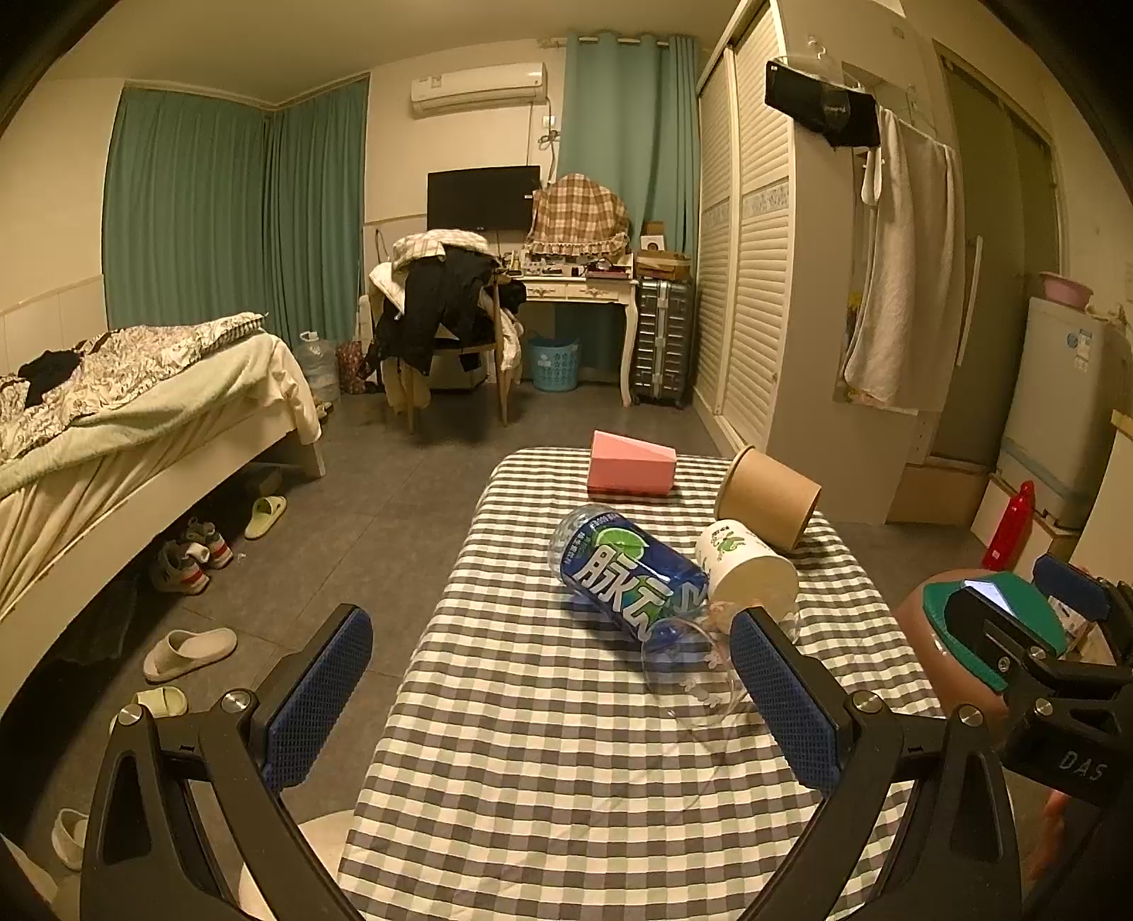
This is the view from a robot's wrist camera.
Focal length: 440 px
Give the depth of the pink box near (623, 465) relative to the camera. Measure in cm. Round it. 46 centimeters
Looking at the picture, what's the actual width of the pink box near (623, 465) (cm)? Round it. 6 centimeters
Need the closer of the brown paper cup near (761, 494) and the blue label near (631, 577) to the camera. the blue label
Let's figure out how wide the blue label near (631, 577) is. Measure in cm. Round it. 6 centimeters
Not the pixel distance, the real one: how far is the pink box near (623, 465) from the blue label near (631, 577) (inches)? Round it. 8 inches
